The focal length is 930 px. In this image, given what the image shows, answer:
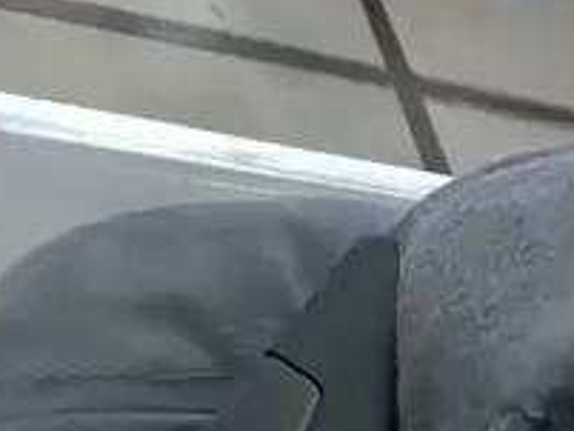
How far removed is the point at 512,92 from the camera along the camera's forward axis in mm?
2335

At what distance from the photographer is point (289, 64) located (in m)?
2.023

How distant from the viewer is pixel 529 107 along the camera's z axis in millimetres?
2329

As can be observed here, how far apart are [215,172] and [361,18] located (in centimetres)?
212.5

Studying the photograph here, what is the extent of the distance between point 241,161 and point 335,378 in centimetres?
14.9

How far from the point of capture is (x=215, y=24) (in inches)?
78.91

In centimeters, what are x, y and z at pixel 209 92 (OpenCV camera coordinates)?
(-15.2, -24.8, 184.5)

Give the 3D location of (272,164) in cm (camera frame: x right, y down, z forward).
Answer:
(-0.3, -1.3, 22.0)

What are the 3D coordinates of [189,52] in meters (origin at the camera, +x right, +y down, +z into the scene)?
(-0.199, -0.339, 1.899)

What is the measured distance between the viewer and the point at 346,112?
6.543 feet

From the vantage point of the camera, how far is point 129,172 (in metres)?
0.212

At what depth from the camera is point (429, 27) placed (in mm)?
2381

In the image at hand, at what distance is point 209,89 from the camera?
1852 mm

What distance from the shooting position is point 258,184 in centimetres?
22.0

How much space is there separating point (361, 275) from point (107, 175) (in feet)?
0.416

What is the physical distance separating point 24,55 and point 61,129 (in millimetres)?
1571
